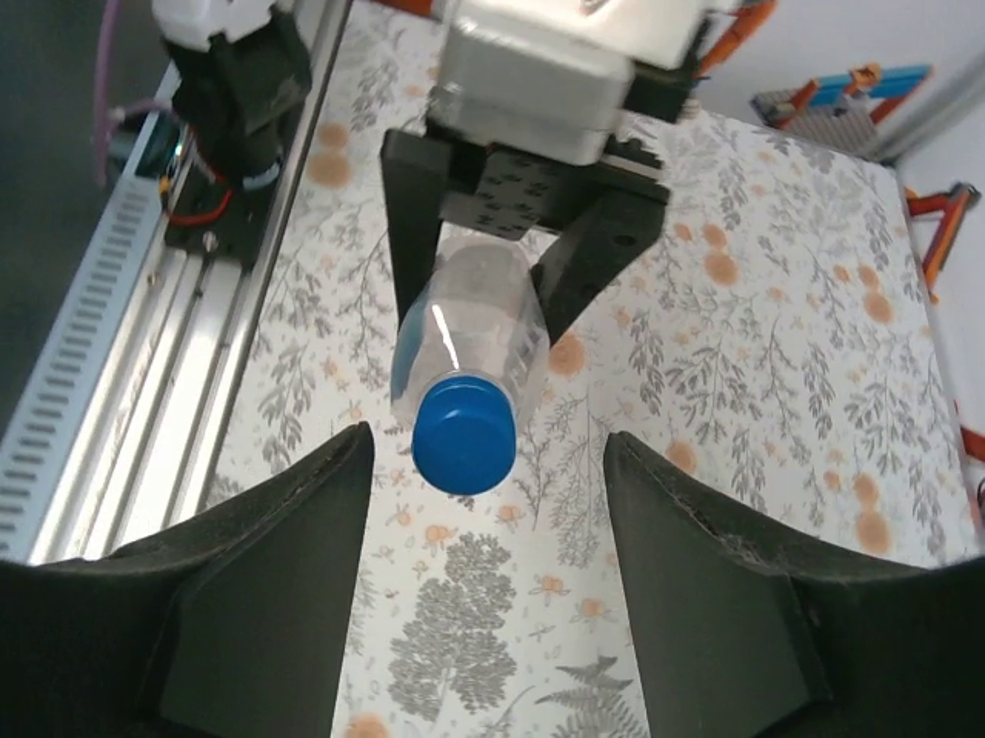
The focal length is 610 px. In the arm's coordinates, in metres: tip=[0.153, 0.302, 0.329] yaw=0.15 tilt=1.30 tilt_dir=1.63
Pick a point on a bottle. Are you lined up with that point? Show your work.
Bottle: pixel (471, 331)
Going straight down, the gripper lands at: (463, 468)
Error right in the image ≈ 0.005 m
Error up in the image ≈ 0.050 m
Image right, in the arm's axes = (cos(yaw), sin(yaw)) = (cos(0.15), sin(0.15)) = (0.989, 0.149)
Image up, in the arm's axes = (-sin(yaw), cos(yaw)) = (-0.149, 0.989)
Move = error right × image right + error up × image up = 0.005 × (0.989, 0.149) + 0.050 × (-0.149, 0.989) = (-0.003, 0.050) m
Target = tip + move = (0.153, 0.302) + (-0.003, 0.050) = (0.150, 0.352) m
Distance to move = √((-0.003)² + 0.050²) = 0.050 m
Lined up (within 0.02 m)? 0.050 ≥ 0.02, so no
